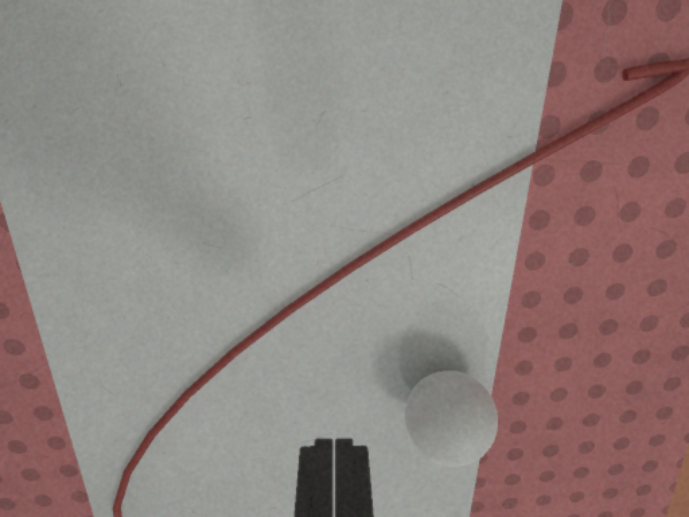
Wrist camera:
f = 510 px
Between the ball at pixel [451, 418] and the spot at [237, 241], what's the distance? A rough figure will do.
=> roughly 11 centimetres
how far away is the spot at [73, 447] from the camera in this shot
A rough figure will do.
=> roughly 24 centimetres
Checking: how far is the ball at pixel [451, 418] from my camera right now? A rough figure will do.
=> roughly 20 centimetres
